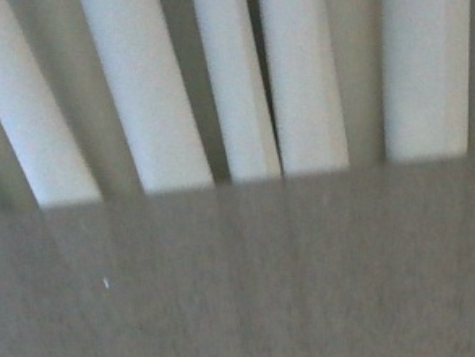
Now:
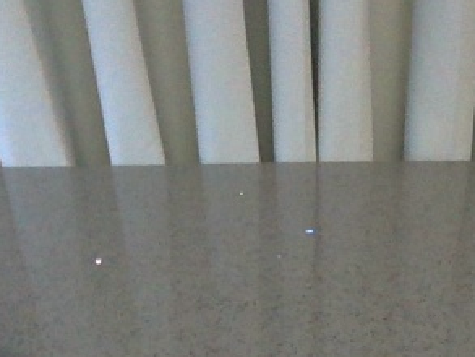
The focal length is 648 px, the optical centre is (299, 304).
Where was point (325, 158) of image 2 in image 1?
[291, 171]
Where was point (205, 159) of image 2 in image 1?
[147, 188]
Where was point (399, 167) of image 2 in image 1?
[381, 175]
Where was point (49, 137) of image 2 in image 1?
out of view
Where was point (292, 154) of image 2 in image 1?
[252, 170]
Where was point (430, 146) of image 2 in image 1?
[417, 143]
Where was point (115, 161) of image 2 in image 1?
[43, 202]
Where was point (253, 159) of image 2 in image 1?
[205, 182]
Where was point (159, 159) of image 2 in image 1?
[93, 193]
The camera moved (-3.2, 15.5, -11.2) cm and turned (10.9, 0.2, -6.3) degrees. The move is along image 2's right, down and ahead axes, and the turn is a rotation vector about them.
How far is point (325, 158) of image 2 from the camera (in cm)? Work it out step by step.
In image 1: (291, 171)
Lens distortion: small
Corrected for the turn = (291, 171) rotated by (-10.9, -0.2, 6.3) degrees = (297, 296)
Disparity in y = 296 - 158 = 138 px
Pixels from centre = 296 - 304 = -8 px
Depth = (focal length · move down - pixels from centre · move ahead) / disparity = (648 · 15.5 - (-8) · (-11.2)) / 138 = (10044 - 89.6) / 138 = 9954.4 / 138 = 72.1 cm
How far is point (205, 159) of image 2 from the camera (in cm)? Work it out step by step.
In image 1: (147, 188)
Lens distortion: small
Corrected for the turn = (147, 188) rotated by (-10.9, -0.2, 6.3) degrees = (154, 296)
Disparity in y = 296 - 159 = 137 px
Pixels from centre = 296 - 304 = -8 px
Depth = (focal length · move down - pixels from centre · move ahead) / disparity = (648 · 15.5 - (-8) · (-11.2)) / 137 = (10044 - 89.6) / 137 = 9954.4 / 137 = 72.7 cm
